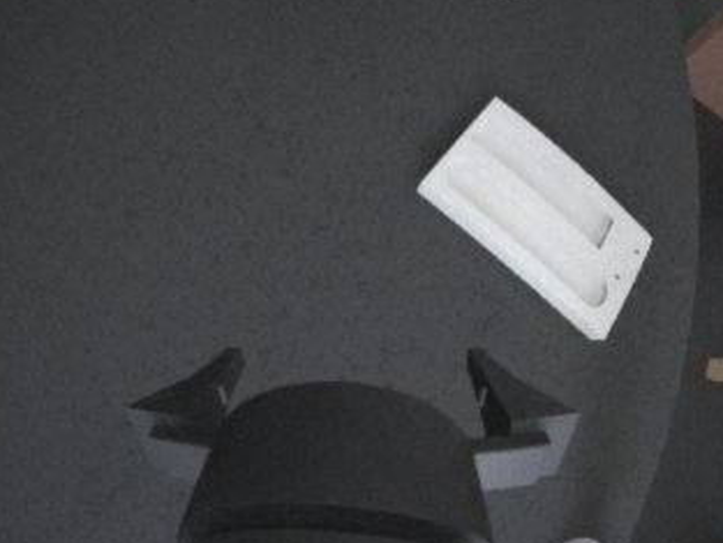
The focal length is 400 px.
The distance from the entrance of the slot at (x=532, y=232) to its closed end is 0.8 cm.
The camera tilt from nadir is 10°.
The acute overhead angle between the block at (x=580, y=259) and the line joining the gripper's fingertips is 39°.
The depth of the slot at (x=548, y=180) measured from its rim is 1.0 cm.
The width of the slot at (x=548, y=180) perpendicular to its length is 4.0 cm.
